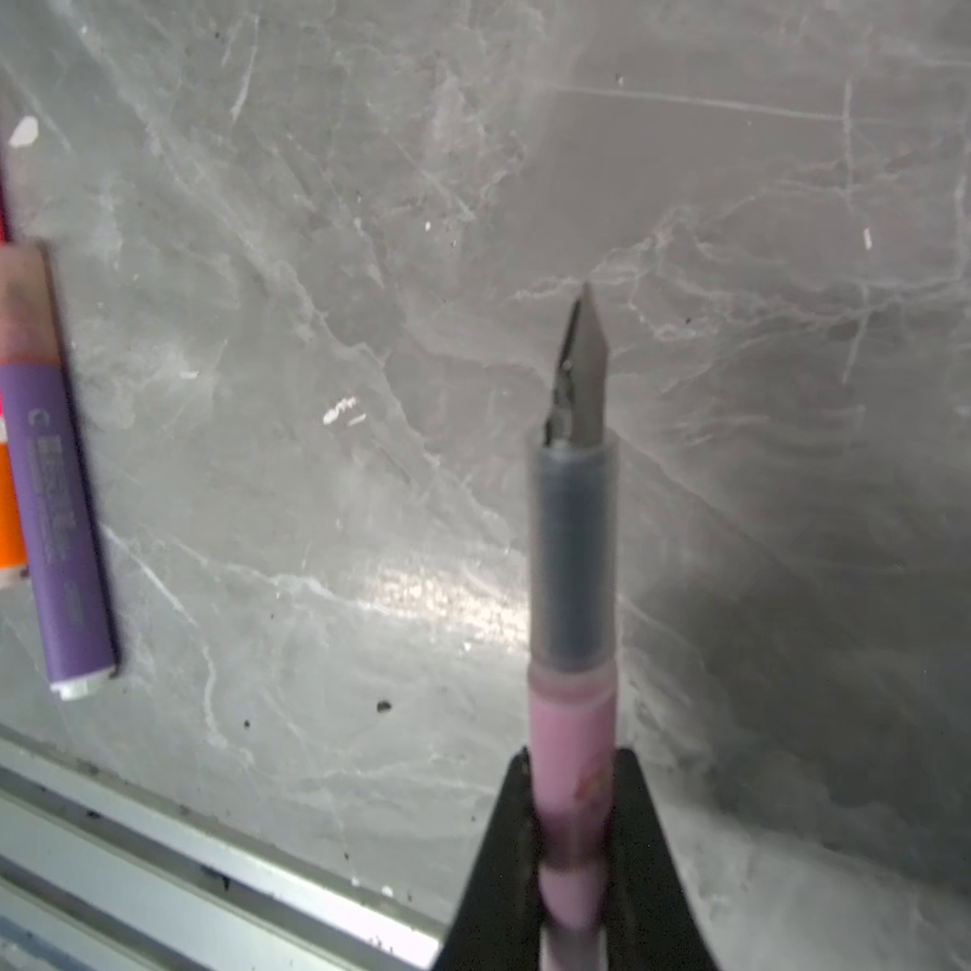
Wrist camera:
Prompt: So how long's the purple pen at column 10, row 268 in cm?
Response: Approximately 13.4 centimeters

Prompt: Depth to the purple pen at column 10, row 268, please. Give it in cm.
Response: Approximately 16.9 centimeters

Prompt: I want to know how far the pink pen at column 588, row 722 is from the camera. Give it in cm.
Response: Approximately 6.8 centimeters

